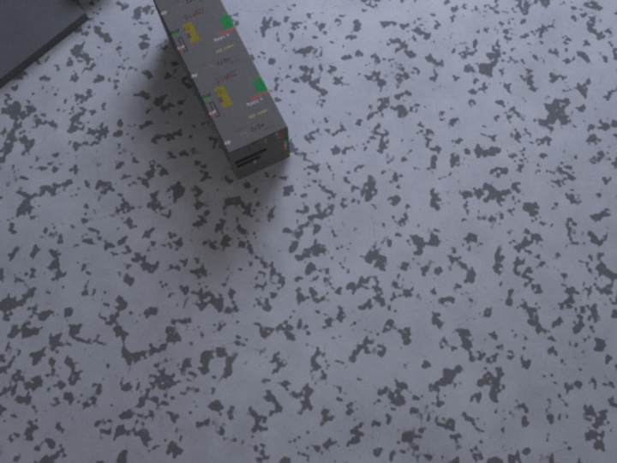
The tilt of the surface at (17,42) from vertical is 90 deg.
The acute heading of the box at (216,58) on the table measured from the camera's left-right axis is 64 deg.
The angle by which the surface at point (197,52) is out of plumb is 90 deg.
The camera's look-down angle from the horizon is 75 deg.
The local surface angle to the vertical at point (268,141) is 1 deg.
